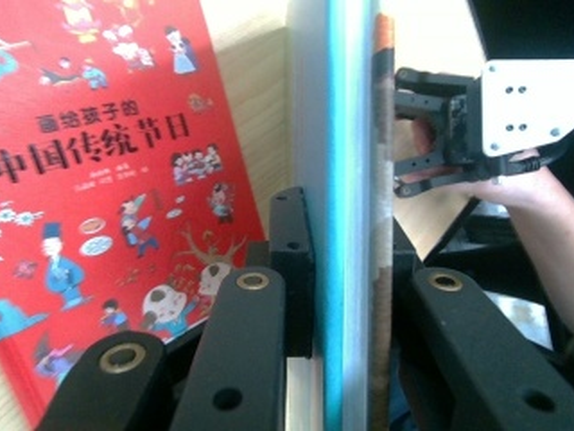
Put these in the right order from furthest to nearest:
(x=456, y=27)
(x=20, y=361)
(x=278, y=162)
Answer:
1. (x=456, y=27)
2. (x=278, y=162)
3. (x=20, y=361)

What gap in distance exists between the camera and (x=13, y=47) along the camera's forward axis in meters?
0.20

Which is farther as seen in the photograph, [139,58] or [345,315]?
[139,58]

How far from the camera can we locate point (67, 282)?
0.725 ft

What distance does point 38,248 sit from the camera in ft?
0.70

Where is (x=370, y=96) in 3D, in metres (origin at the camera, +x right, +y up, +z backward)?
(0.014, 0.020, -0.067)

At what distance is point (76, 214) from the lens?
22.2 centimetres

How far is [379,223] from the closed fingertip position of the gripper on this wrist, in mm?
44

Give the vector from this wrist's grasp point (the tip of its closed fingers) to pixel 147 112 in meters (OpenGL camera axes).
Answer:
(-0.096, 0.066, -0.131)

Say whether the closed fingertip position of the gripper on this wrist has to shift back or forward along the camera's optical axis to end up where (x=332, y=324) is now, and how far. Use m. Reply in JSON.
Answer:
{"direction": "back", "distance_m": 0.042}

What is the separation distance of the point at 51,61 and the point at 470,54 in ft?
1.39

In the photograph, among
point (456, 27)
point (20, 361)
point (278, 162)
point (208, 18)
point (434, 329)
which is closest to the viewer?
point (434, 329)

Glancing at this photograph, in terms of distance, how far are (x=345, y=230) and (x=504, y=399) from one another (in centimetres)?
3.4

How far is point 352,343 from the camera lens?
0.07 metres

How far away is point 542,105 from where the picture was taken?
0.23 metres

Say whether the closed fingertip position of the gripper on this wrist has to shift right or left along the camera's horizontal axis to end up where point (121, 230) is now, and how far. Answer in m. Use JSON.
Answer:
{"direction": "left", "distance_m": 0.110}

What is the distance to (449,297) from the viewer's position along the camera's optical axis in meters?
0.07

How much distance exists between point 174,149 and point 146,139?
0.063 feet

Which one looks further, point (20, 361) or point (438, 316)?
point (20, 361)

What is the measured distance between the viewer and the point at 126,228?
238 mm

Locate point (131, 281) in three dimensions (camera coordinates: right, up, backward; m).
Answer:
(-0.096, -0.041, -0.241)

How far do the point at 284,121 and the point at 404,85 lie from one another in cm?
9.5

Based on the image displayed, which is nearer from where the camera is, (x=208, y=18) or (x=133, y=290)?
(x=133, y=290)

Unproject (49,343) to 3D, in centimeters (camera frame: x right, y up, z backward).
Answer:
(-13.4, -7.2, -21.7)

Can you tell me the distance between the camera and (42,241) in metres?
0.21

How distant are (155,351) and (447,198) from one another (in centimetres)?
43.0
